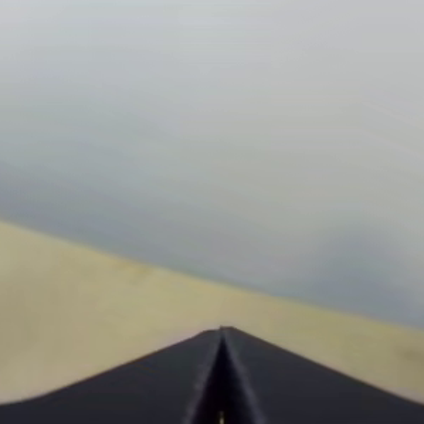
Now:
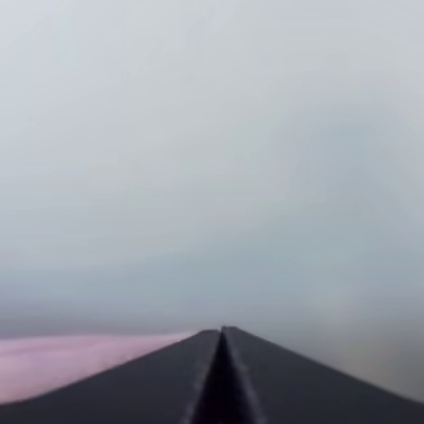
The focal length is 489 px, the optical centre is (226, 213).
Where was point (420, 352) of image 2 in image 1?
out of view
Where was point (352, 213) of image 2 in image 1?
out of view
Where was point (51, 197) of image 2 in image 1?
out of view
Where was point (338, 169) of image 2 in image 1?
out of view
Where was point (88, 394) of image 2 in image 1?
on the gripper
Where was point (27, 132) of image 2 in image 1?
out of view
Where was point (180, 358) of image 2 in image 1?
on the gripper
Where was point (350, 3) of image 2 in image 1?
out of view
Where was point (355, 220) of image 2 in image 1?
out of view
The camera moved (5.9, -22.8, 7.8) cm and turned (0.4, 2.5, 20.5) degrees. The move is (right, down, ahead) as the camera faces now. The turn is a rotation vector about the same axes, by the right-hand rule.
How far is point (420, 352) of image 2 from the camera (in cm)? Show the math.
Same point in image 1: out of view, so can't triangulate
Depth by eye: about 40.7 cm
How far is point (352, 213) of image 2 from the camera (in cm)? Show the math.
Same point in image 1: out of view, so can't triangulate
Depth by eye: about 34.6 cm
